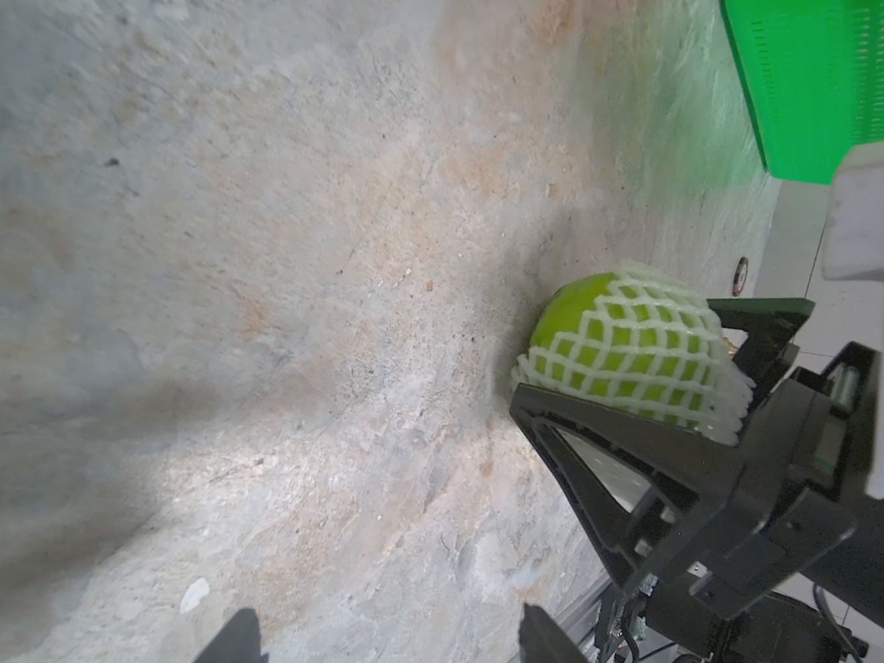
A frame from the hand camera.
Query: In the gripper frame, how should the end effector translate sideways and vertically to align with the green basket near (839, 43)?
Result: right 26.5 cm and up 13.3 cm
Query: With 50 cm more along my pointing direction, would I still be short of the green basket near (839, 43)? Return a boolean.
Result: false
